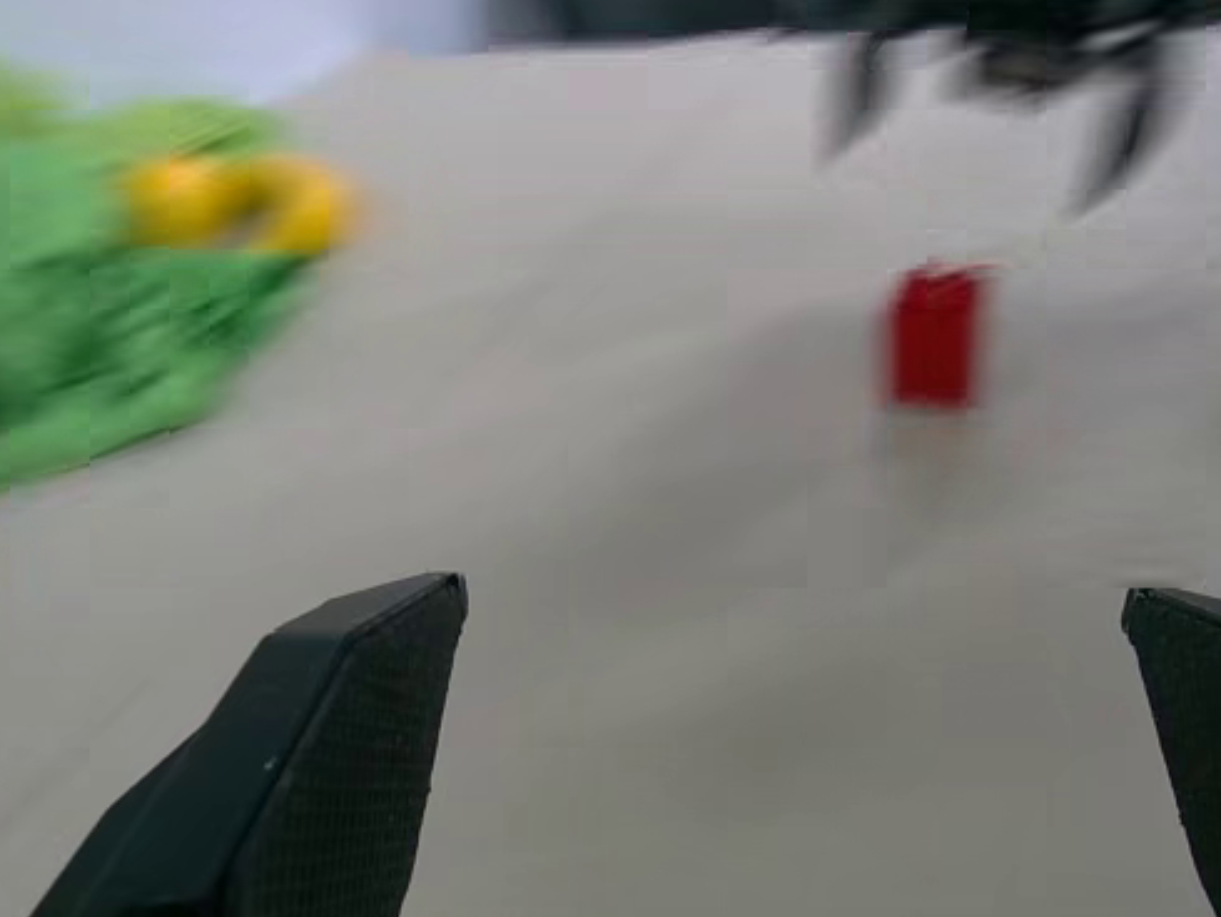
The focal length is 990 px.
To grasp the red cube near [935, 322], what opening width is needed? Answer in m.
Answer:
Just about 0.029 meters.
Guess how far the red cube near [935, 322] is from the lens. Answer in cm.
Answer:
I'd say 33.1 centimeters.
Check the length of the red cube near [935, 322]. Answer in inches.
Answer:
I'd put the red cube near [935, 322] at 1.8 inches.
